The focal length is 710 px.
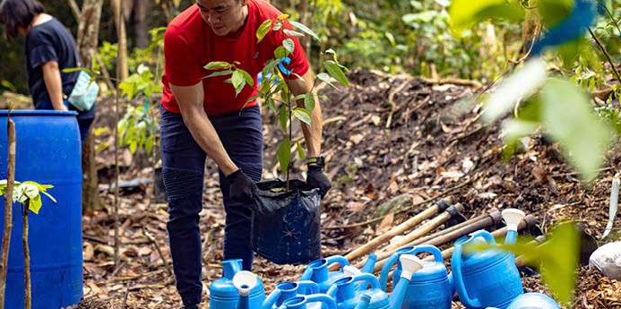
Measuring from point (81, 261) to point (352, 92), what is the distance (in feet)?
11.9

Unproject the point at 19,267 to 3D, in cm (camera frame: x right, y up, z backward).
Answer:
(-114, -44, -279)

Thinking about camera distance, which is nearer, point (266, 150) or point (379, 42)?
point (266, 150)

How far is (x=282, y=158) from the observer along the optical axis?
2.64 meters

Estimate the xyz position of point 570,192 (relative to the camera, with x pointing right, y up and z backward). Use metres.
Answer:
(1.23, -0.18, -3.39)

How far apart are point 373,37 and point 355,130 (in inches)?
100

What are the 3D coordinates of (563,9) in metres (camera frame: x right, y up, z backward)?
(0.19, 0.11, -0.55)

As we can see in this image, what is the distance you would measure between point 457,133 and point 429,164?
0.32 meters

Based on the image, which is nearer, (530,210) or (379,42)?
(530,210)

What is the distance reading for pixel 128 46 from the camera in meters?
12.1

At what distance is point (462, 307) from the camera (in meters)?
2.70

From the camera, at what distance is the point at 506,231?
2701mm

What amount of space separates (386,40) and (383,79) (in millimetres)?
2449

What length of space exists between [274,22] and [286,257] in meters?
0.90

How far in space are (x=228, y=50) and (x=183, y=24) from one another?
20 centimetres

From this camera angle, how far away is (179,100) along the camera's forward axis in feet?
9.18

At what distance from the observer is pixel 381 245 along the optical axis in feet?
12.1

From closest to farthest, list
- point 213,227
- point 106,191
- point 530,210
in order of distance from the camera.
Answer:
point 530,210 < point 213,227 < point 106,191

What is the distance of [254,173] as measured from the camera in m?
3.10

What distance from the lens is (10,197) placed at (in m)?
1.56

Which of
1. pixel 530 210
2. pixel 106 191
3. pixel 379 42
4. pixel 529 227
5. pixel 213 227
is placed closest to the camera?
pixel 529 227

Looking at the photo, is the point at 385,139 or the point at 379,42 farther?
the point at 379,42

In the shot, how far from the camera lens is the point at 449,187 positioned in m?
4.17
